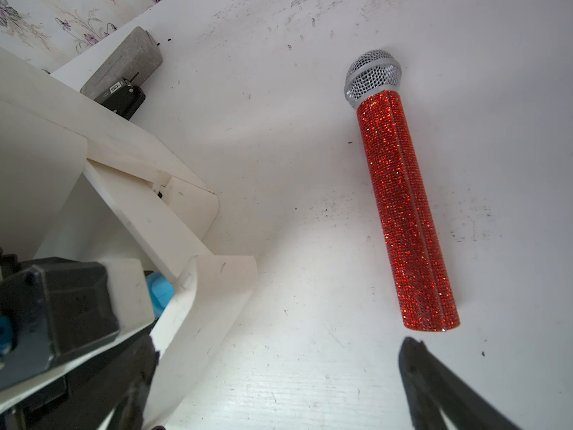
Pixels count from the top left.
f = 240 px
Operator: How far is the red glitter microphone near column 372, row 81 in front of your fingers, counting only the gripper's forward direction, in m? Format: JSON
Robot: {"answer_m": 0.181}
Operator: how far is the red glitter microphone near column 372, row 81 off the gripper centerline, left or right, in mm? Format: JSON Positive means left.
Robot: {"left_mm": -87}
